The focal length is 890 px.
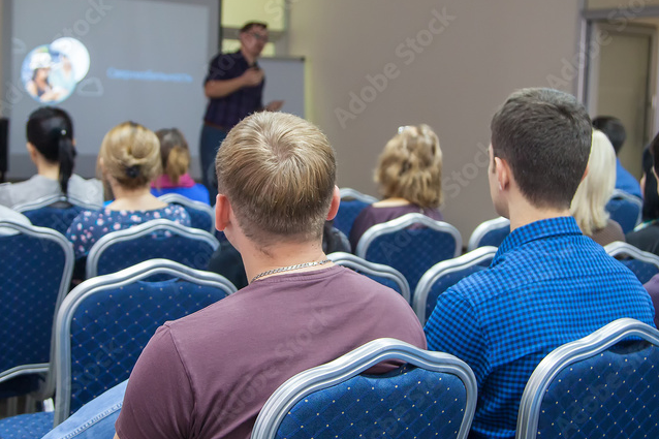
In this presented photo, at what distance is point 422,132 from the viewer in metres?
3.68

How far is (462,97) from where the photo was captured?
9.84 metres

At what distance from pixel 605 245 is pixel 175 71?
8.21 m

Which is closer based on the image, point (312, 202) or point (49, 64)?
point (312, 202)

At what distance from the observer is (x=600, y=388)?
55.1 inches

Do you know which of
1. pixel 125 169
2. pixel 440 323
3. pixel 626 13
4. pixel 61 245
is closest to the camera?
pixel 440 323

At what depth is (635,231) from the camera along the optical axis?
296cm

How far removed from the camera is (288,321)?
119 centimetres

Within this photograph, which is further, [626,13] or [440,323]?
[626,13]

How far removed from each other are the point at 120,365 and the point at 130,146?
4.44 ft

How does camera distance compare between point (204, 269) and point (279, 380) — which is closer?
point (279, 380)

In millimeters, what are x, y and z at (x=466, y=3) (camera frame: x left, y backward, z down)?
(-1485, -9701, -2342)

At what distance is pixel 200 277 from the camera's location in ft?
6.24

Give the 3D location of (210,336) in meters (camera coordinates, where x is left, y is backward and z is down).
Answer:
(0.15, -1.14, 0.15)

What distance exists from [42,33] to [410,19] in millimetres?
4100

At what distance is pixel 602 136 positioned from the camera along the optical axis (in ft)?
10.0

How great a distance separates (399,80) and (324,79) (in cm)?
131

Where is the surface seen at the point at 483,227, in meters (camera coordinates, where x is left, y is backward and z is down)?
(-0.58, -3.33, 0.03)

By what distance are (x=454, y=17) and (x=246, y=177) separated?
899 cm

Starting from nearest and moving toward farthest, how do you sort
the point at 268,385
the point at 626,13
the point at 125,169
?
the point at 268,385 < the point at 125,169 < the point at 626,13

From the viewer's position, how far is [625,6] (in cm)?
832

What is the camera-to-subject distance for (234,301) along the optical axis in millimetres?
1202

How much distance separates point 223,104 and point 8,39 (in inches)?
144
